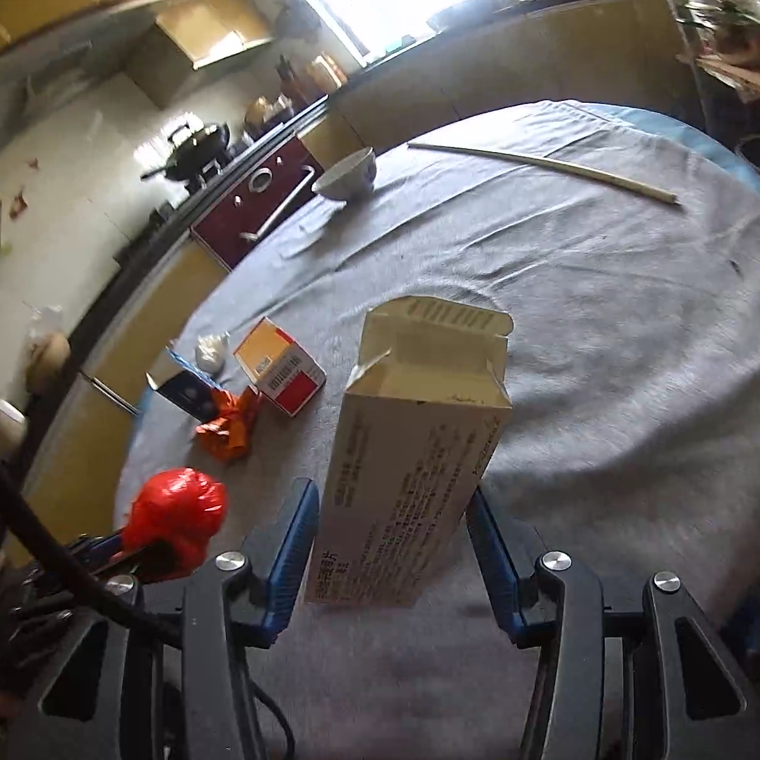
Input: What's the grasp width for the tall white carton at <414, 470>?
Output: 4.2 cm
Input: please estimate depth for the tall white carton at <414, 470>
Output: 10.2 cm
